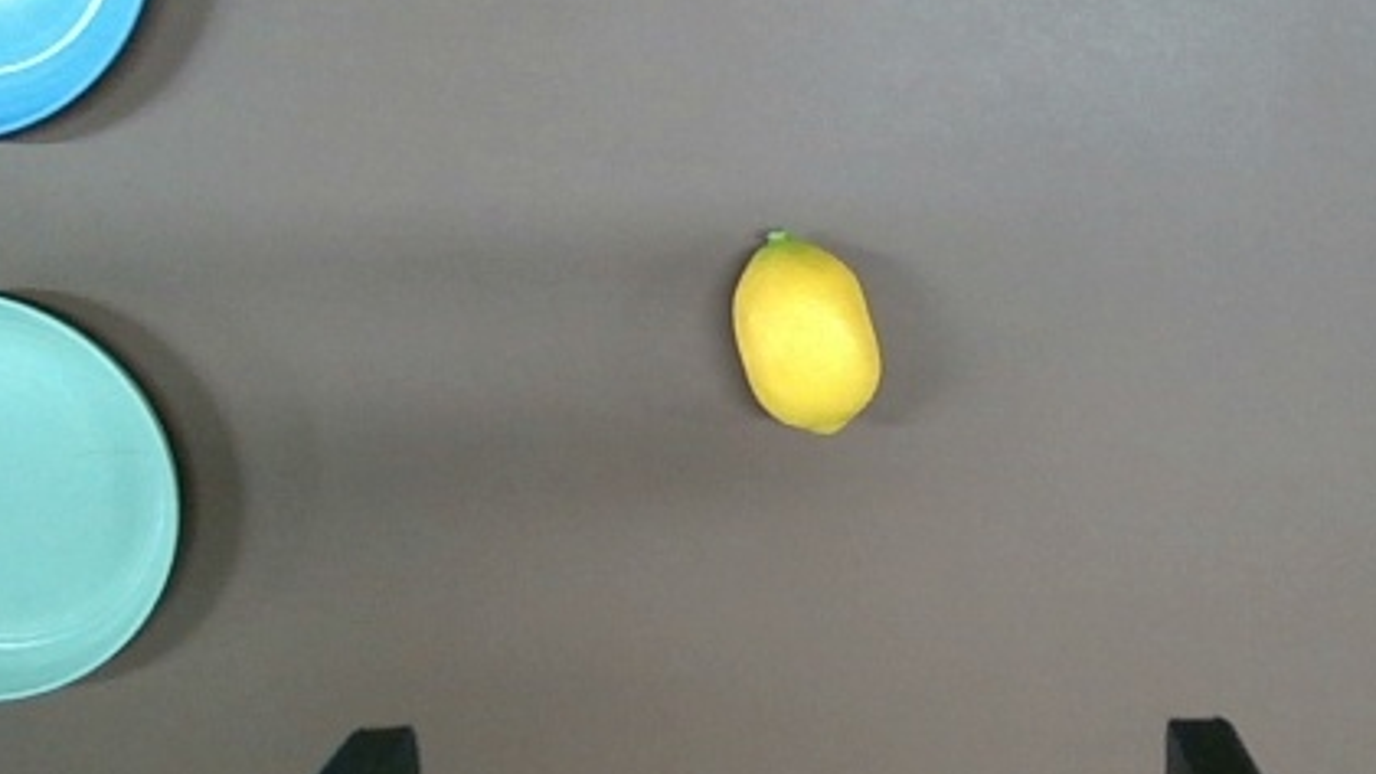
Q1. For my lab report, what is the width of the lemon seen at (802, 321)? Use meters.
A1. 0.058 m.

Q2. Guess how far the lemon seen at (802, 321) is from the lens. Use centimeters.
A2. 54.1 cm.

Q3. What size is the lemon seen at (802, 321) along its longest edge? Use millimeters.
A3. 91 mm.

